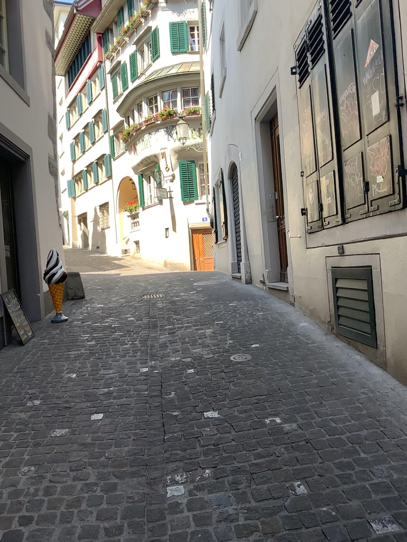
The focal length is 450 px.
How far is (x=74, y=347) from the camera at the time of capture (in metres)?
4.57

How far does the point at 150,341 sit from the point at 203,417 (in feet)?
6.13

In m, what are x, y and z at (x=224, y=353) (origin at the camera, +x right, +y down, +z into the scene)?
(0.18, 0.76, 4.11)

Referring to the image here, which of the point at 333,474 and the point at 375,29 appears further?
the point at 375,29

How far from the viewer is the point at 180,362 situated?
398cm

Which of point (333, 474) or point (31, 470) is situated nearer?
point (333, 474)

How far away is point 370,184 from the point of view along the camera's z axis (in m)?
3.28

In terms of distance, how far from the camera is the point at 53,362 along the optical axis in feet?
13.6

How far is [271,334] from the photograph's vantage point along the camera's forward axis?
458 centimetres

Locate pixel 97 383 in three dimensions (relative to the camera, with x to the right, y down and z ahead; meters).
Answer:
(-0.85, 0.91, 3.61)

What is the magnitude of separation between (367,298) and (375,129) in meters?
1.30

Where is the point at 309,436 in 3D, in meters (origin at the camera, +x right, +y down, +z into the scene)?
(0.59, 0.94, 2.55)

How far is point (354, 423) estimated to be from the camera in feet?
8.65

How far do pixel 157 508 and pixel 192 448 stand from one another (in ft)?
1.65

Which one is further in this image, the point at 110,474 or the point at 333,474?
the point at 110,474

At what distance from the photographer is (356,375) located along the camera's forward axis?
3334 mm

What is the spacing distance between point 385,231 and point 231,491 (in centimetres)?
203

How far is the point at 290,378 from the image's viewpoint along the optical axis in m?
3.38

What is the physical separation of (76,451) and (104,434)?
0.22 meters

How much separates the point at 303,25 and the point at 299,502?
14.0 ft

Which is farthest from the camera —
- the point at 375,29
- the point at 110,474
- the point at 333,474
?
the point at 375,29

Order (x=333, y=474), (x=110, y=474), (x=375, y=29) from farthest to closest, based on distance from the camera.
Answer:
(x=375, y=29)
(x=110, y=474)
(x=333, y=474)

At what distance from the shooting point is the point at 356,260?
12.2 ft
